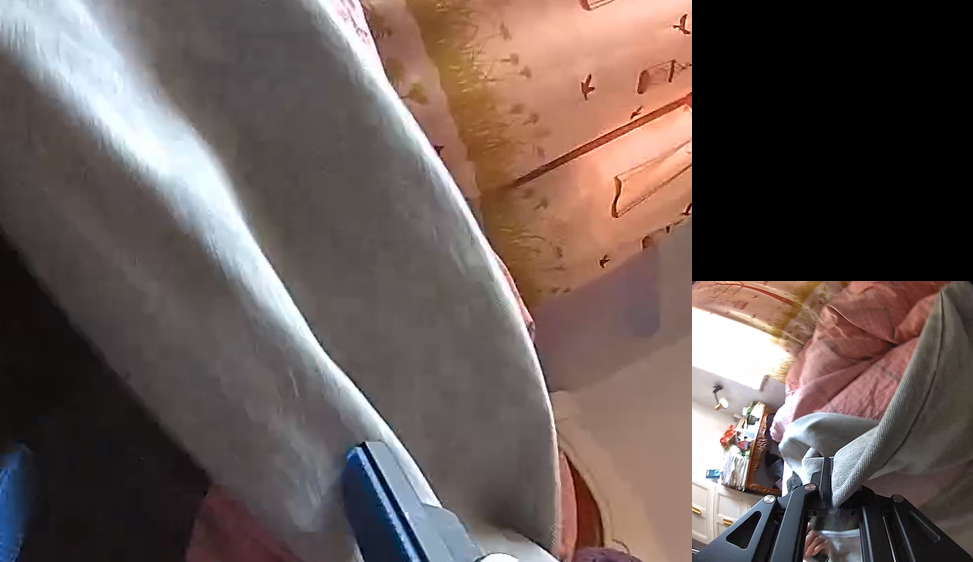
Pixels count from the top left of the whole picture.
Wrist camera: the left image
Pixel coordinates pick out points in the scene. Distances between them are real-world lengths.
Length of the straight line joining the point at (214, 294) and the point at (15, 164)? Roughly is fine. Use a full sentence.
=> The vector from the point at (214, 294) to the point at (15, 164) has a length of 4 centimetres.
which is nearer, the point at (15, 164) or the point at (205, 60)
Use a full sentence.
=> Between the point at (15, 164) and the point at (205, 60), the one closer to the camera is the point at (15, 164).
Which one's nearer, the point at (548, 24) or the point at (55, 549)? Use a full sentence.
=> Of the point at (548, 24) and the point at (55, 549), the shallower in depth is the point at (55, 549).
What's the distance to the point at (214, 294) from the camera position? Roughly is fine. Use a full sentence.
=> The point at (214, 294) appears at a camera distance of 10 centimetres.
